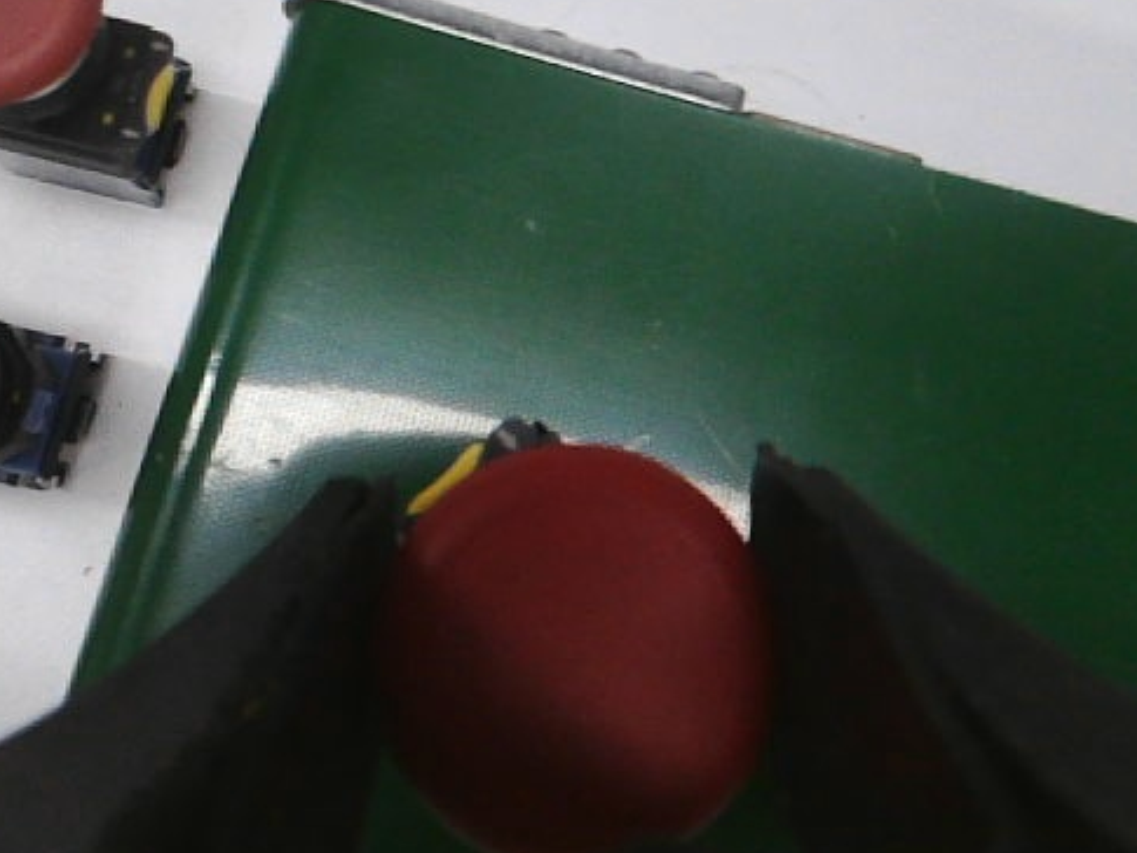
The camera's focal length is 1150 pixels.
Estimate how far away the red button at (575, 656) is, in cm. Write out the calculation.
Physical size ≈ 3.8 cm
Edges: (385, 604), (765, 709)
Size in the image = √((765 − 385)² + (709 − 604)²) = 394 px
Distance = focal length × physical size ÷ size in the image = 1150 × 3.8 ÷ 394 = 11.1 cm
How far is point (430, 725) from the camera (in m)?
0.110
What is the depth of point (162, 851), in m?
0.067
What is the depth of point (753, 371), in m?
0.190
